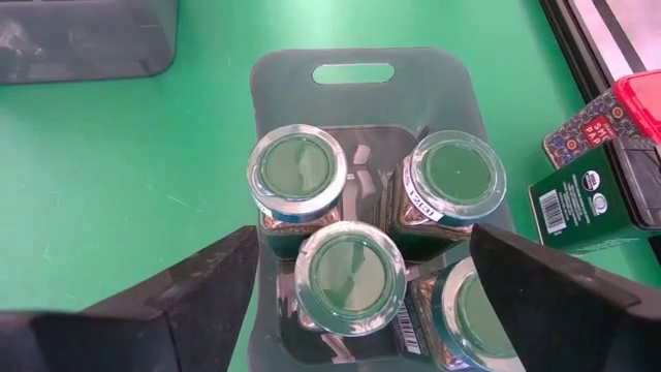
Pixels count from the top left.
For a two-finger grasp, how wide is the green lid at (296,164)? No need to be exact.
about 3 centimetres
How far is the green lid at (296,164) from where the picture was taken? No need to be exact.
about 15 centimetres
